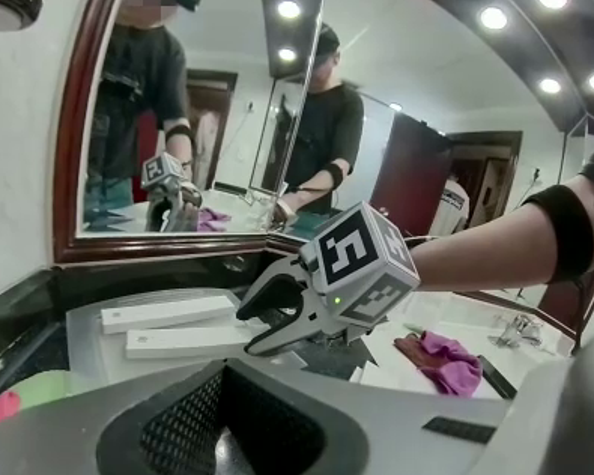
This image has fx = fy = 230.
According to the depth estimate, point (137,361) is 17.4 centimetres from the camera.
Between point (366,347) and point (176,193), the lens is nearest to point (176,193).
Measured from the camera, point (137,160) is 22.2 centimetres away.
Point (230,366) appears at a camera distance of 9.1 centimetres.
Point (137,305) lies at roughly 23.1 centimetres from the camera.
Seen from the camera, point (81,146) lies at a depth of 15.9 centimetres.
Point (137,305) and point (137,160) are 19.1 centimetres apart.
